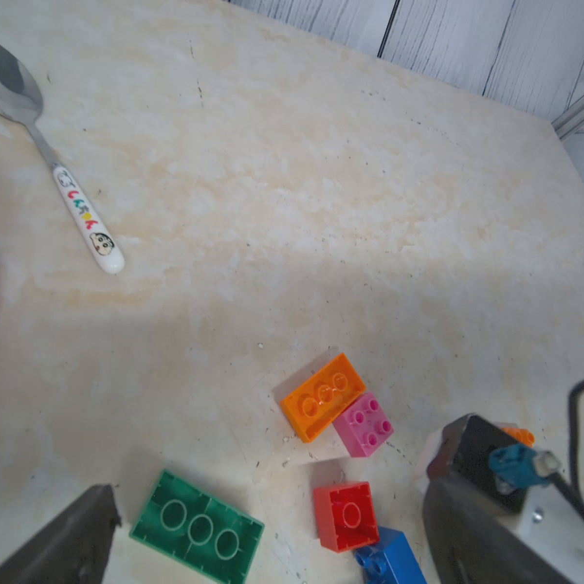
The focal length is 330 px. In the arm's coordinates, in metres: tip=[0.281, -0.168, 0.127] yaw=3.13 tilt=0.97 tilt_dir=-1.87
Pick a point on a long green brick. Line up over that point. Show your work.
Long green brick: pixel (195, 526)
Where the gripper would land: (193, 486)
Gap right in the picture ~ 0.004 m
Gap up in the picture ~ -0.018 m
Picture right, in the arm's axes = (cos(yaw), sin(yaw)) = (cos(3.13), sin(3.13)) = (-1.000, 0.012)
Picture up, in the arm's axes = (-sin(yaw), cos(yaw)) = (-0.012, -1.000)
Move = gap right * picture right + gap up * picture up = 0.004 * (-1.000, 0.012) + (-0.018) * (-0.012, -1.000) = (-0.004, 0.018) m
Target = tip + move = (0.281, -0.168) + (-0.004, 0.018) = (0.277, -0.150) m
Length of the move = sqrt((-0.004)**2 + 0.018**2) = 0.018 m
Already lined up (within 0.02 m)? 0.018 < 0.02, so yes
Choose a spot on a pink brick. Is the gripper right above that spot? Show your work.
Pink brick: pixel (362, 424)
Where the gripper would land: (193, 486)
Gap right in the picture ~ 0.116 m
Gap up in the picture ~ 0.035 m
Picture right, in the arm's axes = (cos(yaw), sin(yaw)) = (cos(3.13), sin(3.13)) = (-1.000, 0.012)
Picture up, in the arm's axes = (-sin(yaw), cos(yaw)) = (-0.012, -1.000)
Move = gap right * picture right + gap up * picture up = 0.116 * (-1.000, 0.012) + 0.035 * (-0.012, -1.000) = (-0.116, -0.034) m
Target = tip + move = (0.281, -0.168) + (-0.116, -0.034) = (0.165, -0.202) m
Length of the move = sqrt((-0.116)**2 + (-0.034)**2) = 0.121 m
Lined up (within 0.02 m)? 0.121 >= 0.02, so no
